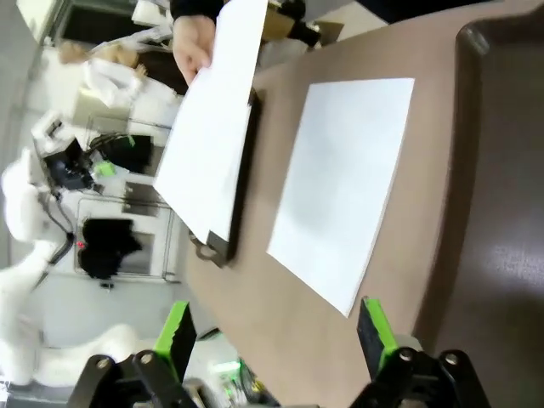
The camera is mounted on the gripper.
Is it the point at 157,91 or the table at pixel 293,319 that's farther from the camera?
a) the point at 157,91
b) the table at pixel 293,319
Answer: a)
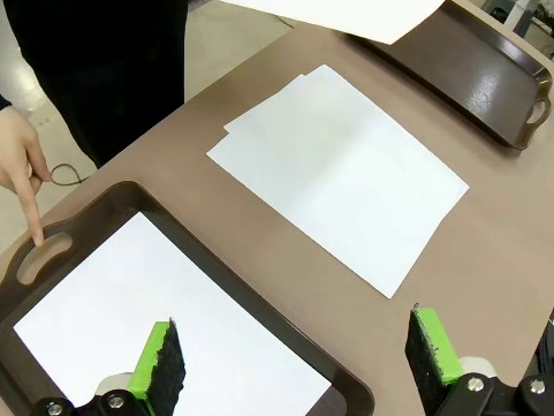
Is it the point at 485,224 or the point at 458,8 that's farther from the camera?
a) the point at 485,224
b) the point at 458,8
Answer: b)
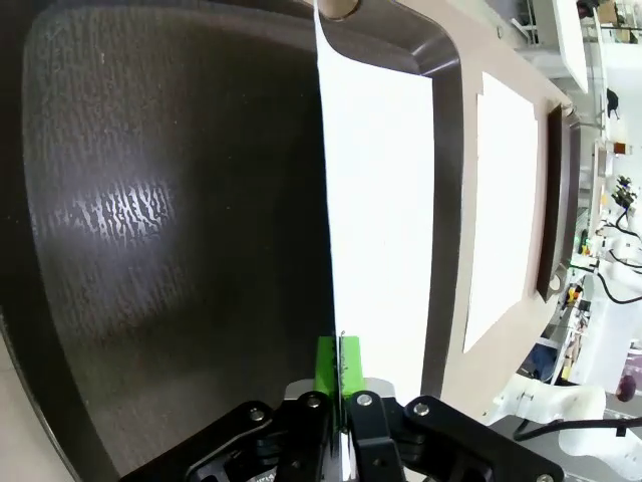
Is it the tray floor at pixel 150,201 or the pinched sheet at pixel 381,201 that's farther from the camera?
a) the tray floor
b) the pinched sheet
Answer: b)
